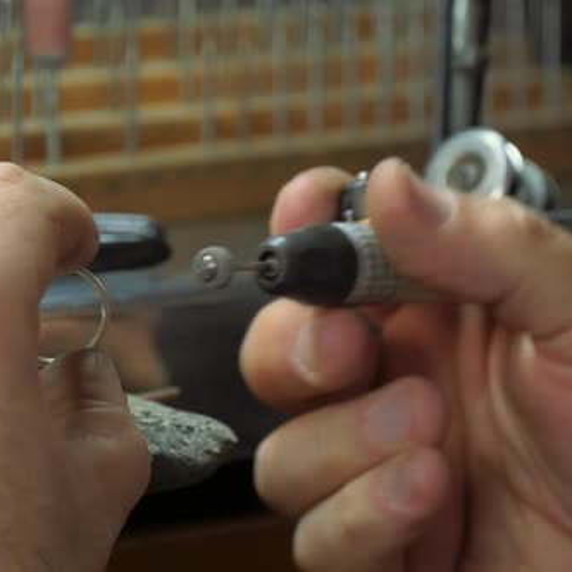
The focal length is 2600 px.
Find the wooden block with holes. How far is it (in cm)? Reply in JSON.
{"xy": [97, 162], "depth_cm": 80.3}
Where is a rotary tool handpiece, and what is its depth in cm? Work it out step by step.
Location: (317, 267)
Opposite edges: (195, 259), (435, 298)
Apparent span = sqrt((435 - 195)**2 + (298 - 259)**2) = 243 px
Real span ~ 5.1 cm
Distance = focal length * real span / apparent span = 2600 * 5.1 / 243 = 54.6 cm
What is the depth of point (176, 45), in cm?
93.0
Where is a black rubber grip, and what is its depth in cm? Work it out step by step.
Location: (310, 266)
Opposite edges: (259, 259), (357, 267)
Apparent span = sqrt((357 - 259)**2 + (267 - 259)**2) = 98 px
Real span ~ 2.1 cm
Distance = focal length * real span / apparent span = 2600 * 2.1 / 98 = 55.7 cm
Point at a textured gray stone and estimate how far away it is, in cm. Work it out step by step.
Location: (181, 443)
Opposite edges: (130, 405), (219, 466)
Apparent span = sqrt((219 - 130)**2 + (466 - 405)**2) = 108 px
Real span ~ 2.3 cm
Distance = focal length * real span / apparent span = 2600 * 2.3 / 108 = 55.4 cm
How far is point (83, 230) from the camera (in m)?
0.498
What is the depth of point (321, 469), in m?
0.616
